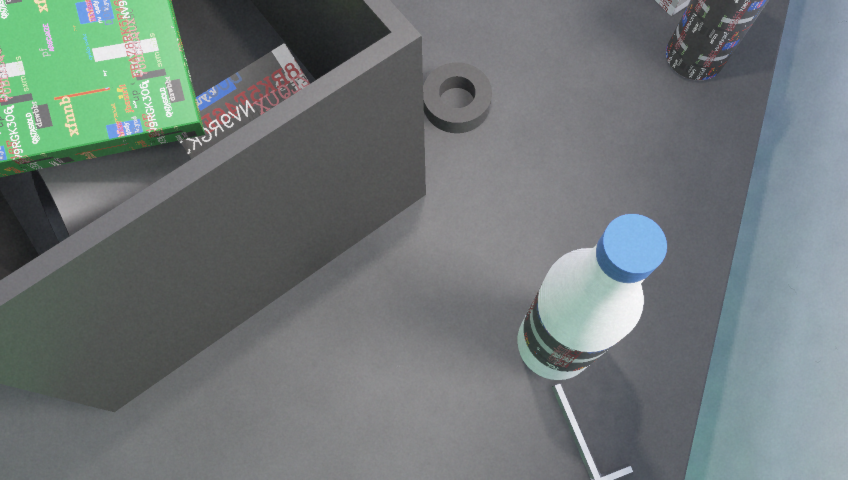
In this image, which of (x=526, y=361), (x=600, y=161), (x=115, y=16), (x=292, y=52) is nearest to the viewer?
(x=115, y=16)

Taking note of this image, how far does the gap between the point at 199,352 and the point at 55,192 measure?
0.181 m

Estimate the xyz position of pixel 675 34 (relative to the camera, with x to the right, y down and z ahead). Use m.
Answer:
(0.219, -0.179, 0.608)

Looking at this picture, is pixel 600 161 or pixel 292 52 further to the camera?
pixel 292 52

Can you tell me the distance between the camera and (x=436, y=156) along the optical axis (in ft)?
1.988

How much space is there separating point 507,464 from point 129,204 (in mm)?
326

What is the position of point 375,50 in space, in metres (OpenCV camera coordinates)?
(-0.027, -0.104, 0.384)

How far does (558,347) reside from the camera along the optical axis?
0.444 meters

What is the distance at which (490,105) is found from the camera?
0.617 metres

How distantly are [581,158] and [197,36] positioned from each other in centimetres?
37.0

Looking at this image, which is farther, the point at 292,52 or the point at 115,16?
the point at 292,52

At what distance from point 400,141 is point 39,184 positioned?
244mm

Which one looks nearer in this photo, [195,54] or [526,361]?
[526,361]

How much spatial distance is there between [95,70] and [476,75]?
0.317 meters

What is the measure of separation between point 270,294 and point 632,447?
0.984ft

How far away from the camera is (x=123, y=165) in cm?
44.8

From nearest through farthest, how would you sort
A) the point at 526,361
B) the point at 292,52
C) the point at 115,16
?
1. the point at 115,16
2. the point at 526,361
3. the point at 292,52

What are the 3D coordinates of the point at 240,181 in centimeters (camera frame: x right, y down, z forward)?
(-10.2, -3.2, 38.7)

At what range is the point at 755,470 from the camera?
585 millimetres

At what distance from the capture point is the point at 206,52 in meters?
0.642

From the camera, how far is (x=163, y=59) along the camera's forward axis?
41.3 cm

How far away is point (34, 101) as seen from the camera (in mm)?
397

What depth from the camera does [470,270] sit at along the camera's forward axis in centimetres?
57.0
